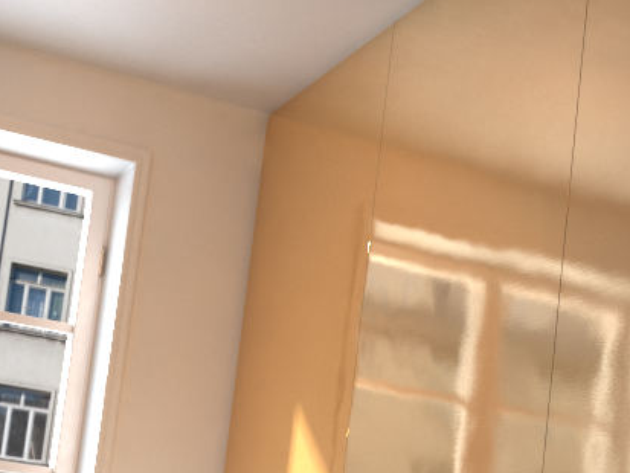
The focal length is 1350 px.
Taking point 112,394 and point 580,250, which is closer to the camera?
point 580,250

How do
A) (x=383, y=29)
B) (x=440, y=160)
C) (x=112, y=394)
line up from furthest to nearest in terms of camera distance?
(x=112, y=394) > (x=383, y=29) > (x=440, y=160)

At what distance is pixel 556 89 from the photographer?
3233 mm

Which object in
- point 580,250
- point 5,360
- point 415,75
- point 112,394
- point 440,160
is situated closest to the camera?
point 580,250

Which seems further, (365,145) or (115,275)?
(115,275)

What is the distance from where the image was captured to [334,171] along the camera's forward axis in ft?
14.6

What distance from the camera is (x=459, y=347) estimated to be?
3393 millimetres

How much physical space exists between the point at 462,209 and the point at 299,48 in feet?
3.94

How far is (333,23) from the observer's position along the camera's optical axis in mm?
4306

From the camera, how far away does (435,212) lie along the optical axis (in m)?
3.69

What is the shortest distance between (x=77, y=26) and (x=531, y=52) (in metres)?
1.80

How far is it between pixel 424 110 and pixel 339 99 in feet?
2.25

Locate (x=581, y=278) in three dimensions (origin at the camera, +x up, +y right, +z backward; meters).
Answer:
(-0.09, 0.58, -2.94)

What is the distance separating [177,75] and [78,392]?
1188mm

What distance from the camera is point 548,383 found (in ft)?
9.75

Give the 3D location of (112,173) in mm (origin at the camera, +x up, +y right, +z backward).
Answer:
(225, -744, -5101)

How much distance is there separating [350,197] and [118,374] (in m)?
1.11

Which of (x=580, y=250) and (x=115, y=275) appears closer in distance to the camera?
(x=580, y=250)

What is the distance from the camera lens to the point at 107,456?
4680 millimetres

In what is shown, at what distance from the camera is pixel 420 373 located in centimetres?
357

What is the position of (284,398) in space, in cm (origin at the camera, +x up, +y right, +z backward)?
(-53, -10, -444)

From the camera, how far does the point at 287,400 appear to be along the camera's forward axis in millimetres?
4412

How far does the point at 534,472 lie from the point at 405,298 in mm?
915
